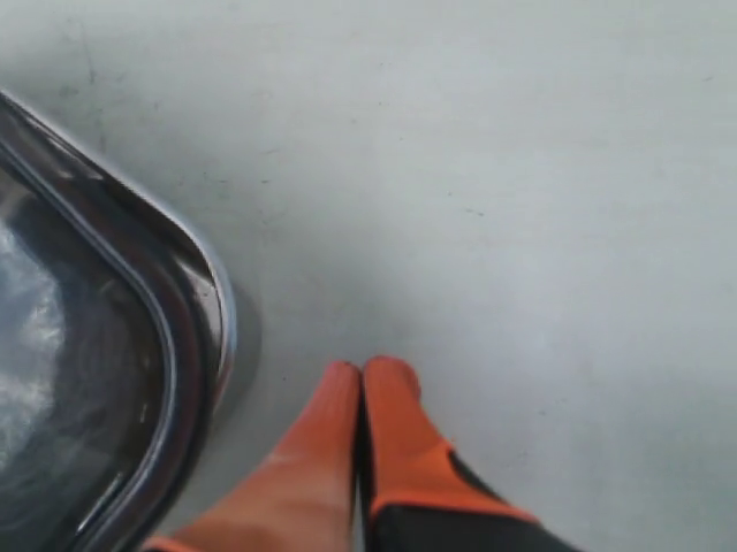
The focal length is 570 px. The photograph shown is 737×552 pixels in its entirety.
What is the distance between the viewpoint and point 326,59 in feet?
0.69

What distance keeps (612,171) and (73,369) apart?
0.614ft

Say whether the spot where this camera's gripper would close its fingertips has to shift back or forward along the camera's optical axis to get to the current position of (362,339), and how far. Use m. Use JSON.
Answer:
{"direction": "forward", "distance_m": 0.070}

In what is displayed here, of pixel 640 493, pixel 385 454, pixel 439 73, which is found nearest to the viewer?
pixel 385 454

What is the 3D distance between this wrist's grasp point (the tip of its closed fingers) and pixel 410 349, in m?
0.07

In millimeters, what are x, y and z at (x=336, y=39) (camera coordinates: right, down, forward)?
(-11, -79, 211)

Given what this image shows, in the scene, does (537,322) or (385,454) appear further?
(537,322)

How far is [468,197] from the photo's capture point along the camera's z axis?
7.65 inches

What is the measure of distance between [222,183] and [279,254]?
35 millimetres

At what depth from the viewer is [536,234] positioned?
0.621 ft

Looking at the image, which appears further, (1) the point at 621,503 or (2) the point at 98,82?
(2) the point at 98,82

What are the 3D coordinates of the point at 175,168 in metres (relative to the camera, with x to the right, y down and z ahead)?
(-0.070, -0.031, 0.210)

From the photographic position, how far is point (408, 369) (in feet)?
0.61

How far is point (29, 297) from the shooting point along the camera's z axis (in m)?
0.18

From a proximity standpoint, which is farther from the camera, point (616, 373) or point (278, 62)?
point (278, 62)

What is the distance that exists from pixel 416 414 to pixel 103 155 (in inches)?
6.84

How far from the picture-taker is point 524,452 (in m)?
0.18

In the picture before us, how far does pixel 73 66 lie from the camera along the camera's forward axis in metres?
0.22

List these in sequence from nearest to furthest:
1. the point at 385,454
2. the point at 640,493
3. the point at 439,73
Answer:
the point at 385,454, the point at 640,493, the point at 439,73

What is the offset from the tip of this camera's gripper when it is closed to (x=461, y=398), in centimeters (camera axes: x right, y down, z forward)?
(3.1, 1.5, 6.3)

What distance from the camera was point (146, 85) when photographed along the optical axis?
217 mm

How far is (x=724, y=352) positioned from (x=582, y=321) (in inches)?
1.67

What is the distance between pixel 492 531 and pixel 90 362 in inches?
6.22

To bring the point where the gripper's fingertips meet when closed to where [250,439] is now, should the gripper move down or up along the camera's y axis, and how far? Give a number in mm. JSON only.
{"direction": "down", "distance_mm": 30}

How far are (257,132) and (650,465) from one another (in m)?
0.17

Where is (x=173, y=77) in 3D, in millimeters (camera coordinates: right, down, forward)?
(-73, -67, 217)

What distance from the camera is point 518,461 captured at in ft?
0.58
